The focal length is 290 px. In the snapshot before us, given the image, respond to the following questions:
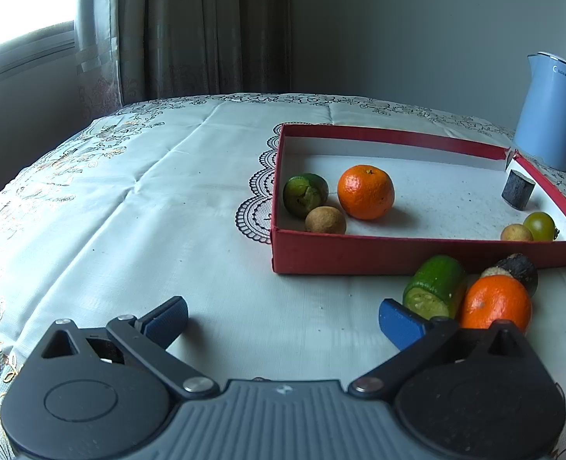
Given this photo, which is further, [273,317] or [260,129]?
[260,129]

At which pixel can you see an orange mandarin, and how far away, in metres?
(366, 193), 0.198 metres

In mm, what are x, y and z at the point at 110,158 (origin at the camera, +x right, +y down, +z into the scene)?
(-225, -94, 324)

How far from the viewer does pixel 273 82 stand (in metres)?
1.164

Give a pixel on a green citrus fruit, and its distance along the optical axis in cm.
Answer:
[305,195], 20.3 cm

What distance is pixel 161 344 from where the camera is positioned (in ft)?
0.366

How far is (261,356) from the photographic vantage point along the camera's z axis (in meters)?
0.130

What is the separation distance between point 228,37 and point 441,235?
36.21 inches

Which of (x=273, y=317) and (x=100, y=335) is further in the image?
(x=273, y=317)

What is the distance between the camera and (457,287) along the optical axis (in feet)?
0.424

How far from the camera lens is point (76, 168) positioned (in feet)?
1.007

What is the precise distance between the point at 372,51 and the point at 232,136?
965mm

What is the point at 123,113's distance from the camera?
1.680 feet

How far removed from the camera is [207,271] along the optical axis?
0.577ft

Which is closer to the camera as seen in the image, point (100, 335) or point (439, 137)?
point (100, 335)

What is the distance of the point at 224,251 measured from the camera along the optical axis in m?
0.191

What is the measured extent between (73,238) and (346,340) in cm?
22.1

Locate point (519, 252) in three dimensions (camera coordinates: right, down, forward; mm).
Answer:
(161, 15, 149)

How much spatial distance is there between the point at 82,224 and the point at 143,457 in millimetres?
237
